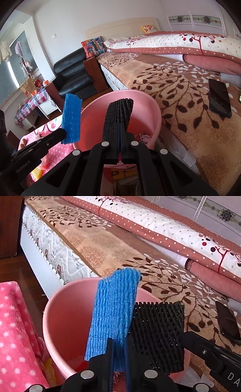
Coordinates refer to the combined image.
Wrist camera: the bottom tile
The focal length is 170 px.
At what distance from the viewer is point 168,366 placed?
166mm

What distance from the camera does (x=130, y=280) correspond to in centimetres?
13.9

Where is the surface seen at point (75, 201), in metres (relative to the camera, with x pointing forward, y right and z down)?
(0.890, -0.274, -0.574)

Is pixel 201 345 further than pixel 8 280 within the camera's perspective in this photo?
No

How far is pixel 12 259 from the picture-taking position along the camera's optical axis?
108.2 cm

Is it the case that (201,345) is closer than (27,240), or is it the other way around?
(201,345)

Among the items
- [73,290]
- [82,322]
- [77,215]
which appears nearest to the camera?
[73,290]

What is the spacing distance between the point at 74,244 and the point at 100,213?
1.145ft

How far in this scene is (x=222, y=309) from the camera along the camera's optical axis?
1.334ft

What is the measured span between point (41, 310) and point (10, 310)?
0.70 meters

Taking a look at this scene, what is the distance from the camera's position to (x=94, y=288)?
30.1 centimetres

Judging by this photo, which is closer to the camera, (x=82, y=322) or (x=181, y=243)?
(x=82, y=322)

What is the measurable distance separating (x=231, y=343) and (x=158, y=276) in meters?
0.25

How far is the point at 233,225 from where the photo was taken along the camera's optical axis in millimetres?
1872

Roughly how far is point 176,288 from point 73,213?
610mm

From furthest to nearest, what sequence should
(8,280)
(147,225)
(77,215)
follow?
(8,280) → (77,215) → (147,225)

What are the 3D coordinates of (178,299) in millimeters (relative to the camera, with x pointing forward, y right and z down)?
(377, 137, 14)

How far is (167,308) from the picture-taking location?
20.2 cm

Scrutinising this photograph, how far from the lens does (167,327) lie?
18.9 centimetres

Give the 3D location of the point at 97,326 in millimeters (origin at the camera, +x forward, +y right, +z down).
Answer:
(139, -19, 27)

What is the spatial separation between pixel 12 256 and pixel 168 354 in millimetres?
1342

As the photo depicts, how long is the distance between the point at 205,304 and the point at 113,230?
1.493 feet

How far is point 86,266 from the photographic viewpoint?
50.1 centimetres
